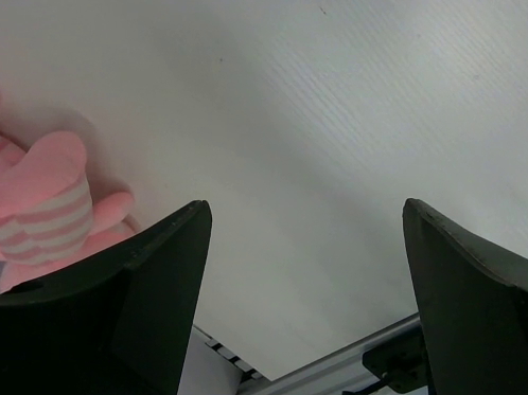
Prompt: Please estimate the fingertips' distance from the plush at (32, 212). Use mm. Answer in a sentence.
Response: The straight-line distance between the gripper tips and the plush at (32, 212) is 254 mm.

